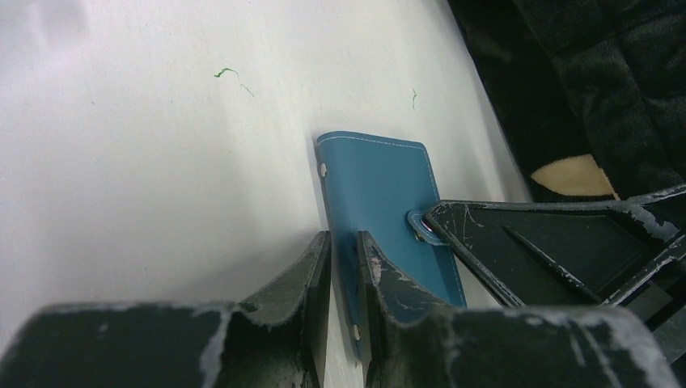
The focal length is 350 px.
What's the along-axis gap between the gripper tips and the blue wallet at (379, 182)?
roughly 0.035 meters
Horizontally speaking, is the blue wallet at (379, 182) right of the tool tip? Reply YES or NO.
YES
